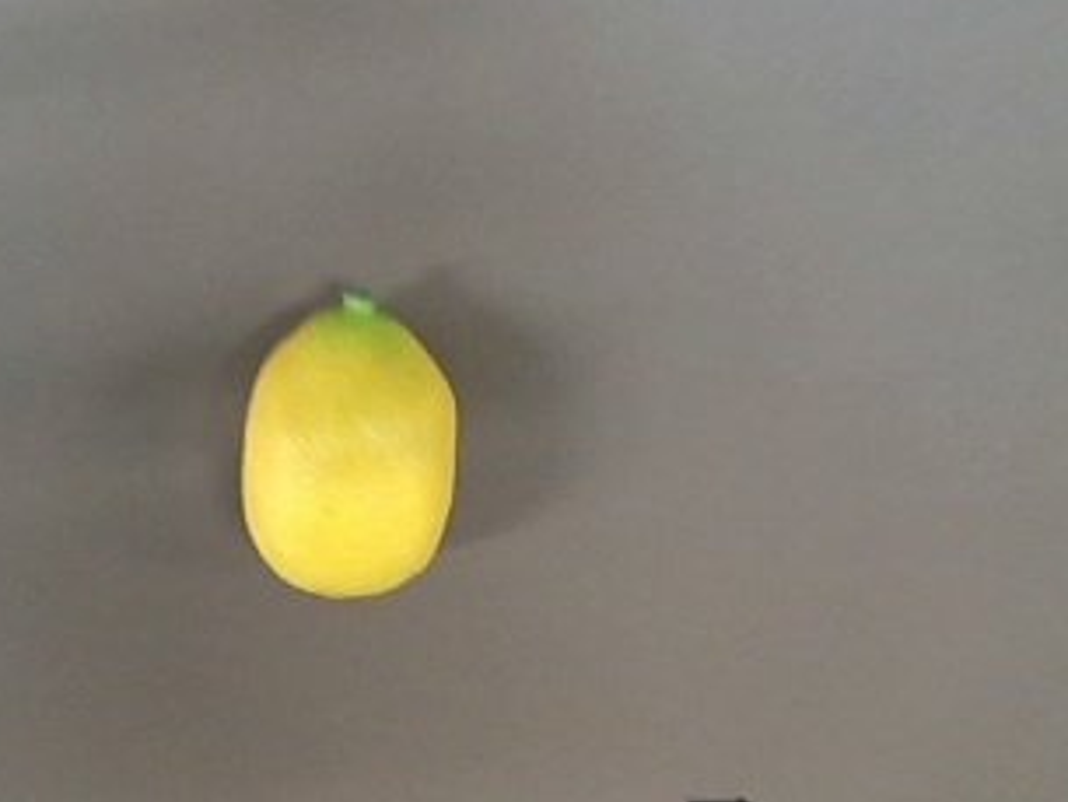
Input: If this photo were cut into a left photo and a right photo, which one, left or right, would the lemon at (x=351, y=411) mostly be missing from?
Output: right
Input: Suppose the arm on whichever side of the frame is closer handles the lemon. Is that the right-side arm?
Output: no
